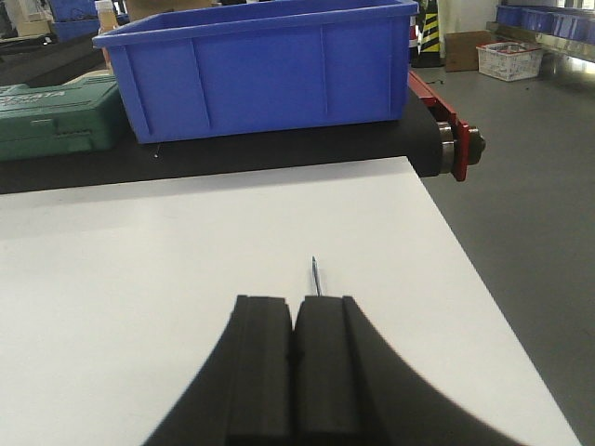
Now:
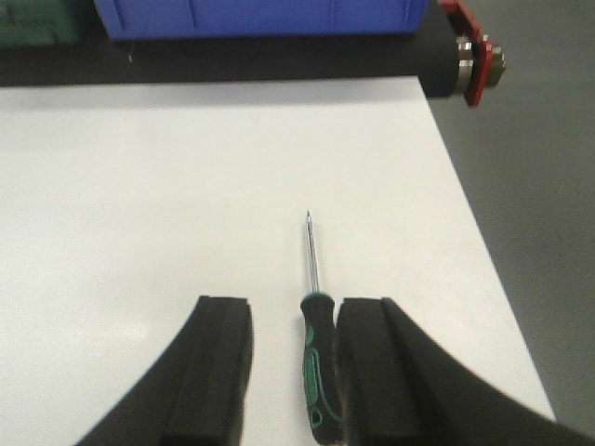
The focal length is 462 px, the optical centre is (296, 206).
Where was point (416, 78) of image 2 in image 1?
[405, 158]
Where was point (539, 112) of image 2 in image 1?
[539, 208]
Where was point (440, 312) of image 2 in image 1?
[442, 331]
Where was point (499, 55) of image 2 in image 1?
[477, 134]
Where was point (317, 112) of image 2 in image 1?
[319, 187]
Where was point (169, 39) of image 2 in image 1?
[189, 141]
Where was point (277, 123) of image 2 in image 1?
[284, 197]
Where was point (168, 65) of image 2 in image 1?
[188, 161]
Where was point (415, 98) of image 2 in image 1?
[406, 172]
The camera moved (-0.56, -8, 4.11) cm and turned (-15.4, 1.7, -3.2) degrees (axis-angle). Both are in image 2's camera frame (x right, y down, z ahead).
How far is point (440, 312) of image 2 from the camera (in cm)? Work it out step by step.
Same point in image 1: (442, 331)
Lens distortion: small
Corrected for the turn = (442, 331) rotated by (15.4, -1.7, 3.2) degrees = (418, 211)
Disparity in y = 211 - 312 = -101 px
Pixels from centre = 211 - 206 = 5 px
Depth = (focal length × move down - pixels from centre × move ahead) / disparity = (462 × (-8) - 5 × 4.11) / (-101) = (-3696 - 20.55) / (-101) = -3716.55 / (-101) = 36.8 cm
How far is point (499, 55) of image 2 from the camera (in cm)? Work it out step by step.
Same point in image 1: (477, 134)
Lens distortion: small
Corrected for the turn = (477, 134) rotated by (15.4, -1.7, 3.2) degrees = (483, 11)
Disparity in y = 11 - 55 = -44 px
Pixels from centre = 11 - 206 = -195 px
Depth = (focal length × move down - pixels from centre × move ahead) / disparity = (462 × (-8) - (-195) × 4.11) / (-44) = (-3696 - (-801.45)) / (-44) = -2894.55 / (-44) = 65.8 cm
